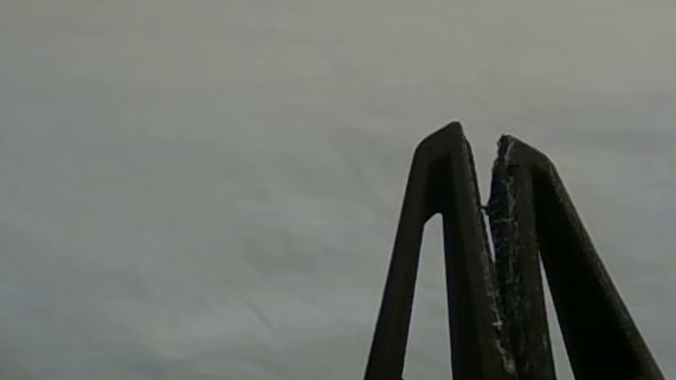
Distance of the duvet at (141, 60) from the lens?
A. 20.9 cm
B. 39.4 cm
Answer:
B
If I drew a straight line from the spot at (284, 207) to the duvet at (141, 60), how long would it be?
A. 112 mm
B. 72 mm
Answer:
A
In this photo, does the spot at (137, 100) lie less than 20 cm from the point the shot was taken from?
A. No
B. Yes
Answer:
A
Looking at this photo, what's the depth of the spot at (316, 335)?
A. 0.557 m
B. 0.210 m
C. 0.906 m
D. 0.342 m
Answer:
D
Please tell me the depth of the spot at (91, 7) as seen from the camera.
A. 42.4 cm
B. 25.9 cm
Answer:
A
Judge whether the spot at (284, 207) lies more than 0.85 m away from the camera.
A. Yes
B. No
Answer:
B
